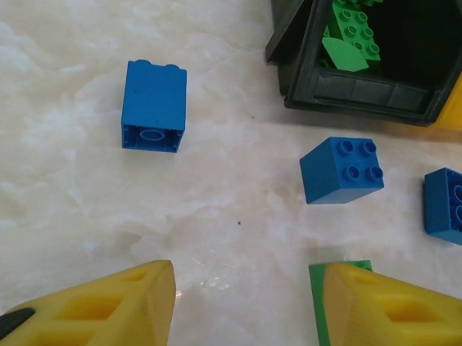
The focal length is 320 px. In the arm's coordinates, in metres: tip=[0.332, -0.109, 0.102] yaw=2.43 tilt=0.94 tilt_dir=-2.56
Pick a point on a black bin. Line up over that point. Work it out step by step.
Black bin: pixel (359, 96)
Spot straight below the gripper: (189, 291)
Offset right in the picture ~ 0.096 m
Offset up in the picture ~ 0.122 m
Picture right, in the arm's axes = (cos(yaw), sin(yaw)) = (cos(2.43), sin(2.43)) = (-0.757, 0.653)
Picture up, in the arm's axes = (-sin(yaw), cos(yaw)) = (-0.653, -0.757)
Move = offset right * picture right + offset up * picture up = 0.096 * (-0.757, 0.653) + 0.122 * (-0.653, -0.757) = (-0.152, -0.030) m
New position = tip + move = (0.332, -0.109) + (-0.152, -0.030) = (0.180, -0.139) m
Length of the move = sqrt((-0.152)**2 + (-0.030)**2) = 0.155 m
Lined up before moving (within 0.02 m)? 0.155 >= 0.02, so no
